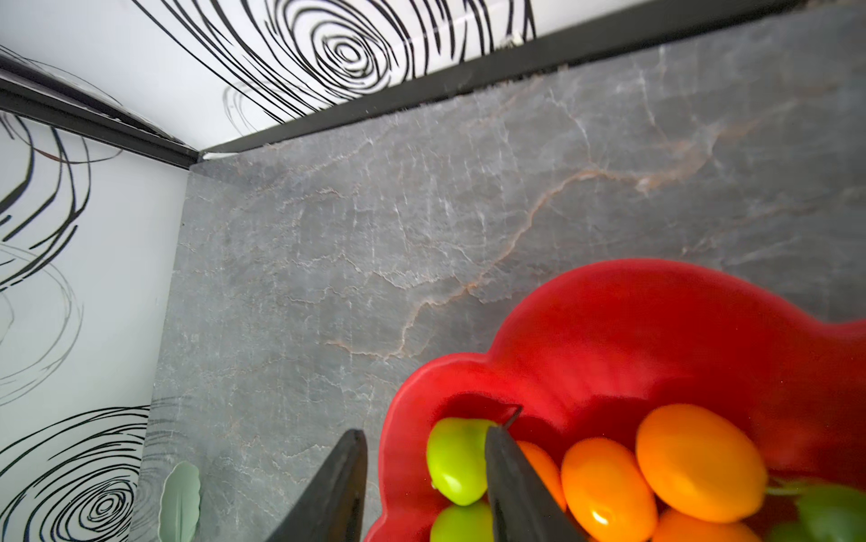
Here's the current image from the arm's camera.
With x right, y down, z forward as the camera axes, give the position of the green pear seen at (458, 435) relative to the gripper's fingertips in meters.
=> (0.016, 0.016, 0.035)
